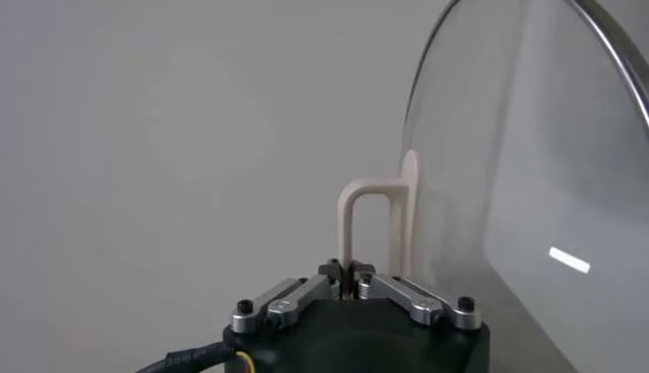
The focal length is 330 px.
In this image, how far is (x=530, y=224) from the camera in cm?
44.8

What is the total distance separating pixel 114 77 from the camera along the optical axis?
54.2 centimetres

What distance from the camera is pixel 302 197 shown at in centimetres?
59.3

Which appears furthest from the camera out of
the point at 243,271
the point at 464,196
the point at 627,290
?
the point at 243,271

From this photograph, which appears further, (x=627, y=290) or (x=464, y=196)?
(x=464, y=196)

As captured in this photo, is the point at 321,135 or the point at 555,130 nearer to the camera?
the point at 555,130

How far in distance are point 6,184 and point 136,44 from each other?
0.355 meters

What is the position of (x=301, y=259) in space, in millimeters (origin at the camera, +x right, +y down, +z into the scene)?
(-49, 132, 629)

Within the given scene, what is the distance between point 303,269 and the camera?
63.5 cm

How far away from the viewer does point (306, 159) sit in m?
0.572

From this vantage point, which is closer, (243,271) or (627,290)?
(627,290)

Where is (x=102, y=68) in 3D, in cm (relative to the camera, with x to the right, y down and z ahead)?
(-36.7, -19.8, 53.8)

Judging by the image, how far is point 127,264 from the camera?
0.643m

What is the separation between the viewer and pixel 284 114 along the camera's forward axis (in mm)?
552

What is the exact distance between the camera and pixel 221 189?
1.951 feet

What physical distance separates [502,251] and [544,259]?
10.4 cm

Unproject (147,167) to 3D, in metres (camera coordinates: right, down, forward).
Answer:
(-0.318, -0.039, 0.585)

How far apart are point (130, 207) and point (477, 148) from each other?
628mm

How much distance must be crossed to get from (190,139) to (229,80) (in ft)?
0.403

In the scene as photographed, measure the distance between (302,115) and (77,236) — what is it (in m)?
0.488

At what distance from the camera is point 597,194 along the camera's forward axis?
33.4 cm

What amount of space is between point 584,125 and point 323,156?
1.167ft

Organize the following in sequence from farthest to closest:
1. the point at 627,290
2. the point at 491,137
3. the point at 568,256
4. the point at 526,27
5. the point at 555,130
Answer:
the point at 491,137 > the point at 526,27 > the point at 555,130 > the point at 568,256 > the point at 627,290
